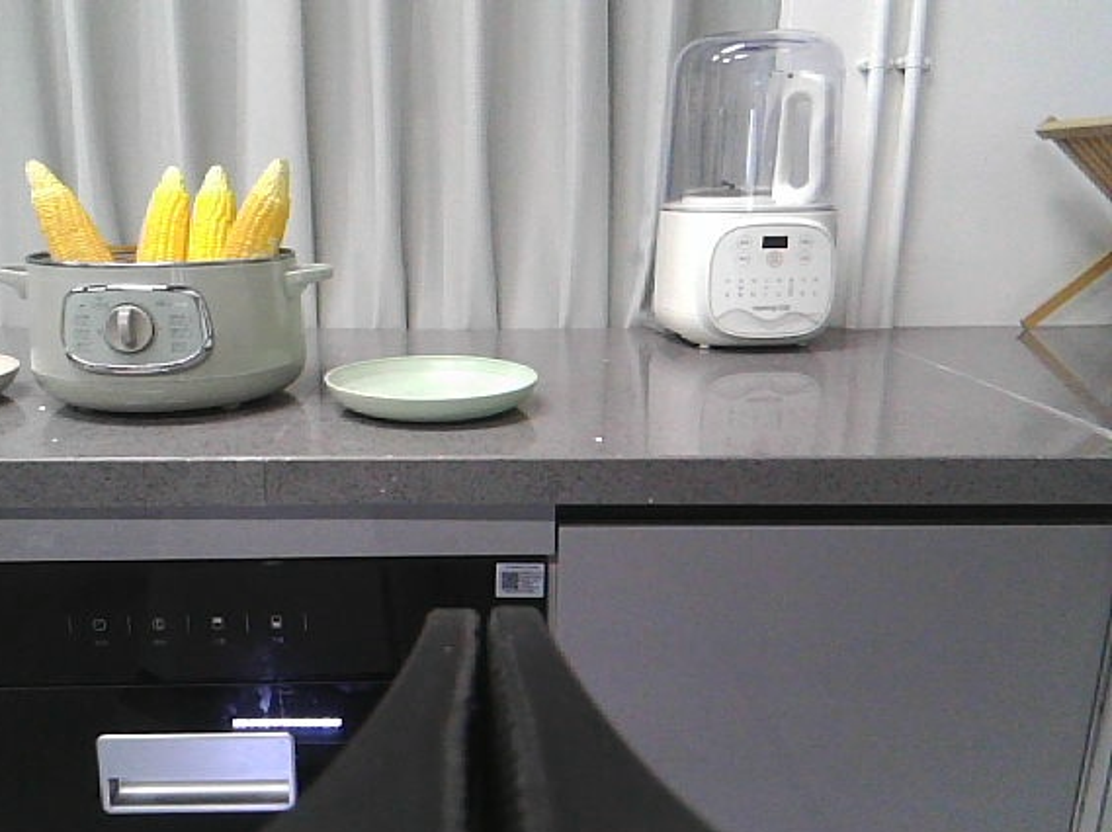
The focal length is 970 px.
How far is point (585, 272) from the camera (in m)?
1.336
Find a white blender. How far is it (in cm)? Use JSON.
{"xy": [745, 233], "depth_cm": 112.1}
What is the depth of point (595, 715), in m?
0.090
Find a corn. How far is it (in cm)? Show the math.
Location: (67, 225)
Endpoints: (41, 229), (80, 203)
Size in the image = √((80 - 41)² + (229 - 203)²) = 47 px
Real size ≈ 4.2 cm
Depth = focal length · real size / size in the image = 970 · 4.2 / 47 = 86.7 cm
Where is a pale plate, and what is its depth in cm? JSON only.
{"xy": [405, 379], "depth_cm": 95.9}
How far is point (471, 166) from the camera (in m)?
1.287
